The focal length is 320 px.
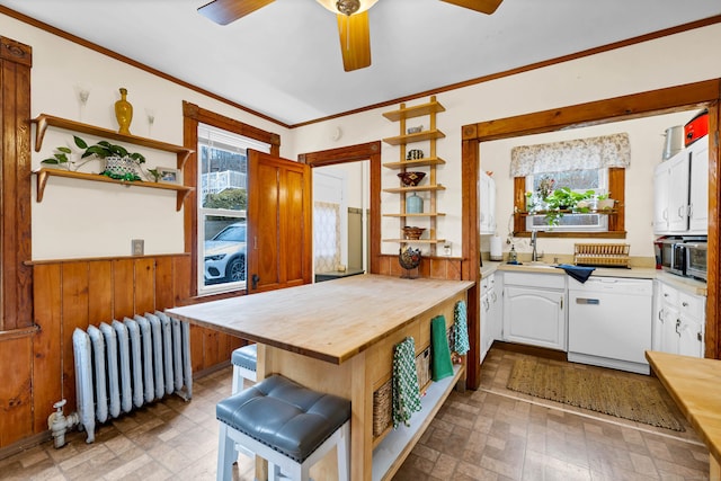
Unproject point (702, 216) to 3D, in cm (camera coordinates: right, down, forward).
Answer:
(247, -17, 232)

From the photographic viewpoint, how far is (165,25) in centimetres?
198

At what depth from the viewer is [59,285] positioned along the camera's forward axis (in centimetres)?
203

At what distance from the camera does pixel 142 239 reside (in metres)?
2.46

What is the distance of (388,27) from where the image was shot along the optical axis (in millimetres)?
1976

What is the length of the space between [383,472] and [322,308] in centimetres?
81

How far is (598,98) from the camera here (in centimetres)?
223

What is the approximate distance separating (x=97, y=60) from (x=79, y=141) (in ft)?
2.08

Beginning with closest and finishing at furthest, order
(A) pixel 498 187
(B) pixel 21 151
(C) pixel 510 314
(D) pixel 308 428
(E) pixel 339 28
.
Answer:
(D) pixel 308 428 < (E) pixel 339 28 < (B) pixel 21 151 < (C) pixel 510 314 < (A) pixel 498 187

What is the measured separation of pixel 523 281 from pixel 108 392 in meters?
3.68

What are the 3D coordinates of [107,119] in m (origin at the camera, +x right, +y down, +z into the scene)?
(-1.79, -0.85, 2.28)

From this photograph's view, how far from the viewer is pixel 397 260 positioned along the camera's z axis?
3061 mm

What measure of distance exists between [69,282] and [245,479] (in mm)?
1655

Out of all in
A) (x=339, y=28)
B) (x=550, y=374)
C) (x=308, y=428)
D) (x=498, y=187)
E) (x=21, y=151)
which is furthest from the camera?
(x=498, y=187)

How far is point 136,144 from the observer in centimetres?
243

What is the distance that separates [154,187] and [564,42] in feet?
10.2

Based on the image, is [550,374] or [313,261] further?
[313,261]

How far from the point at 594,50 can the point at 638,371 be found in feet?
9.06

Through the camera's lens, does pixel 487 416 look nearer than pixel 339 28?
No

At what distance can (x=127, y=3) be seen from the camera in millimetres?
1799

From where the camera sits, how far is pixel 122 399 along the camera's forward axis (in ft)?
6.98

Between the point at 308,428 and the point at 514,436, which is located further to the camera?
the point at 514,436

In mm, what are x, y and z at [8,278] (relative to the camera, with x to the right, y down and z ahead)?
(-2045, 223, 1866)
